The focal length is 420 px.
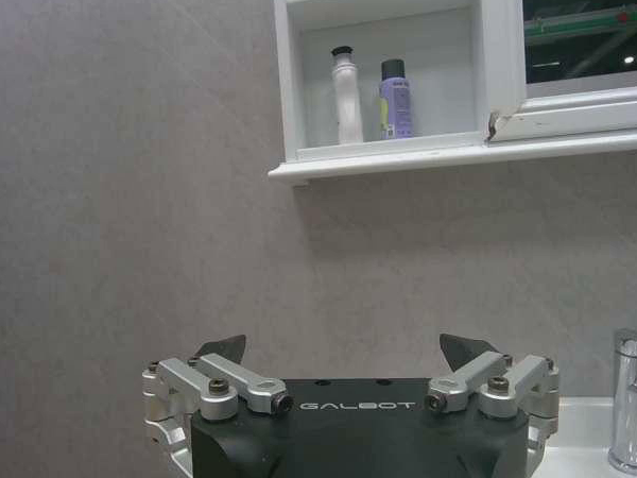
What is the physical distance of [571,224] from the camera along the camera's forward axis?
60.3 cm

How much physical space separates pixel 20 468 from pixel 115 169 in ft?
2.015

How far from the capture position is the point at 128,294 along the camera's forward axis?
29.10 inches

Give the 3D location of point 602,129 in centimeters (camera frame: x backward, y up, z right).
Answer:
(-49.3, 13.2, 34.0)

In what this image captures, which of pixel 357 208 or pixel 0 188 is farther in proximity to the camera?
pixel 0 188

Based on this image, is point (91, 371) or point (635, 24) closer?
point (635, 24)

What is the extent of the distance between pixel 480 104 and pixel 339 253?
29.6cm

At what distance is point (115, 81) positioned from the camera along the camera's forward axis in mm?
720

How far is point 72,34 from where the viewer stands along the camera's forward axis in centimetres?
72.8

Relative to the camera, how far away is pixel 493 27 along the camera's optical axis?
0.507 metres

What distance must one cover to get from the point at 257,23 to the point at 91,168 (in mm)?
379

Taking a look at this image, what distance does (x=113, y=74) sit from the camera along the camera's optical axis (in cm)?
72.0

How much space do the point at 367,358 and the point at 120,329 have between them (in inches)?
17.45

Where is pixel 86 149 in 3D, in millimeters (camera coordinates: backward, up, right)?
(-736, 158, -408)

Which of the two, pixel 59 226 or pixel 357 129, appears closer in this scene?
pixel 357 129

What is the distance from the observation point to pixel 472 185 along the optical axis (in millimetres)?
625

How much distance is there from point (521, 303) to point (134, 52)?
0.751 metres

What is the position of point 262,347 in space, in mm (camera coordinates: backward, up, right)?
(-702, -184, -94)

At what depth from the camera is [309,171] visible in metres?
0.550

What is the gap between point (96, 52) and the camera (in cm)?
72.3

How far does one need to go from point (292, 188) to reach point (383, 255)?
0.181m
